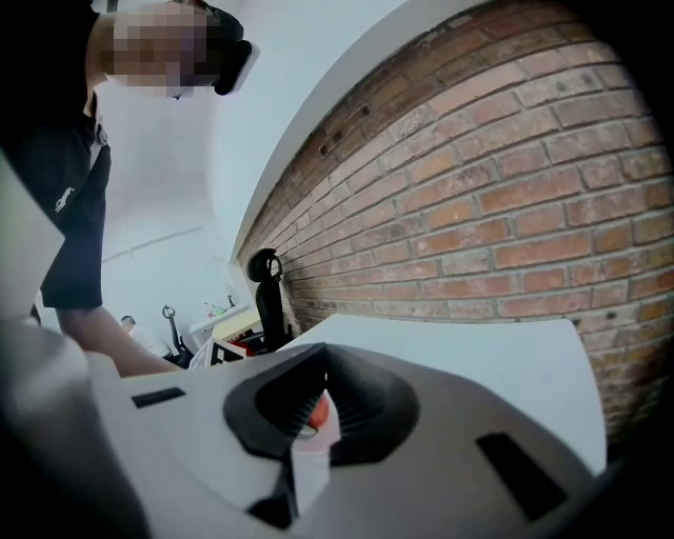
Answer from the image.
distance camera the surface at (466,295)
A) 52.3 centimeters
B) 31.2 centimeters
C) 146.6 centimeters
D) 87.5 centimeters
B
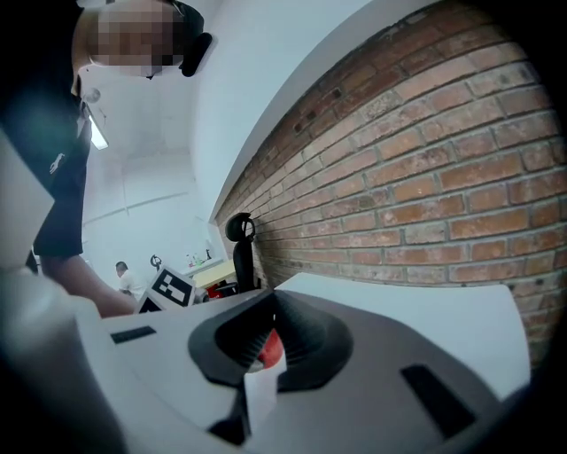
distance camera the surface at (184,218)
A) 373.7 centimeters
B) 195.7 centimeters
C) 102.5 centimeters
B
